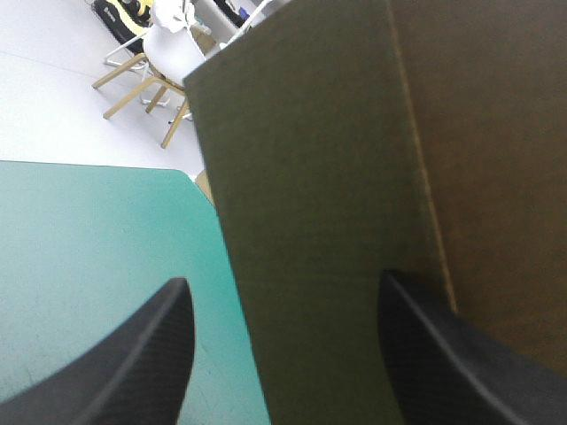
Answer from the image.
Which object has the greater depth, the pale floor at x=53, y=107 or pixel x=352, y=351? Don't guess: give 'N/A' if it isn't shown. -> the pale floor at x=53, y=107
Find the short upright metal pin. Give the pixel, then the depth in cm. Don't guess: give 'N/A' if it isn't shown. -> N/A
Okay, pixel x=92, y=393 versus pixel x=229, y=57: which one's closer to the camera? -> pixel x=92, y=393
